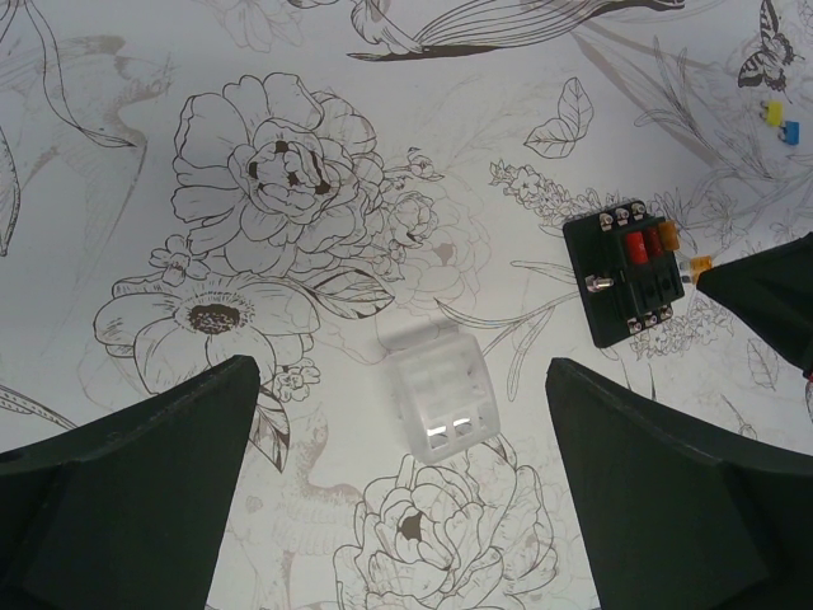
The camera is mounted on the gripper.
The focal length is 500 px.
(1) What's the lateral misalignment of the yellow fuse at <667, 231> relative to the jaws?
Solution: 0.17m to the right
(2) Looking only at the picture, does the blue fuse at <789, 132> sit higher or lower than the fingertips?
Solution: Higher
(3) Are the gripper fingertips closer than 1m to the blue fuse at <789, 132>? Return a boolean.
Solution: True
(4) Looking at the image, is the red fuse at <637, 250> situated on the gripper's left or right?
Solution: Right
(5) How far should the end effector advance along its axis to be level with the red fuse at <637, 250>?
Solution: Approximately 0.14m
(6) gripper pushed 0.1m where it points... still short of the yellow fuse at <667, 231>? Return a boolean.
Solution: True
